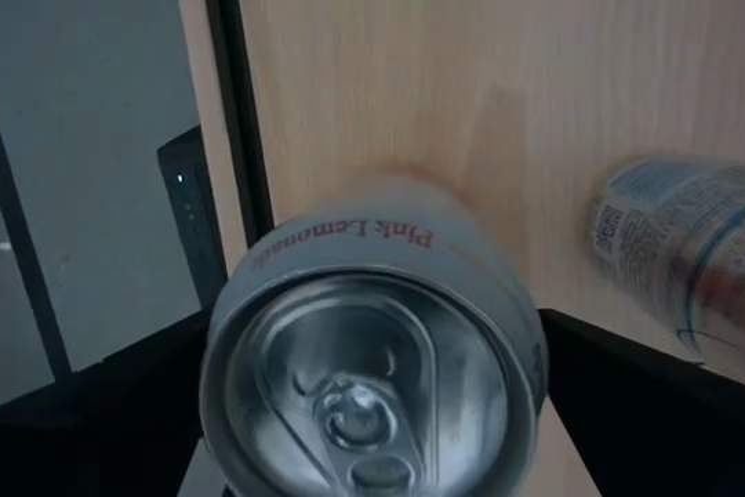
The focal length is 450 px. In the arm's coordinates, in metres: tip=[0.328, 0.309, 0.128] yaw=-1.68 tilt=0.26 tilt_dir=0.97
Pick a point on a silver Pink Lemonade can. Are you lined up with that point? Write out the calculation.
Silver Pink Lemonade can: pixel (370, 359)
Going straight down, the gripper lands at: (386, 330)
Error right in the picture: about 0.002 m
Error up in the picture: about 0.008 m, after correcting for the viewing angle (in raw pixels, the point is below the landing spot)
Picture right, in the arm's axes = (cos(yaw), sin(yaw)) = (cos(-1.68), sin(-1.68)) = (-0.109, -0.994)
Picture up, in the arm's axes = (-sin(yaw), cos(yaw)) = (0.994, -0.109)
Move = error right * picture right + error up * picture up = 0.002 * (-0.109, -0.994) + 0.008 * (0.994, -0.109) = (0.008, -0.003) m
Target = tip + move = (0.328, 0.309) + (0.008, -0.003) = (0.336, 0.306) m
Length of the move = sqrt(0.008^2 + (-0.003)^2) = 0.009 m
Lined up (within 0.02 m)? 0.009 < 0.02, so yes
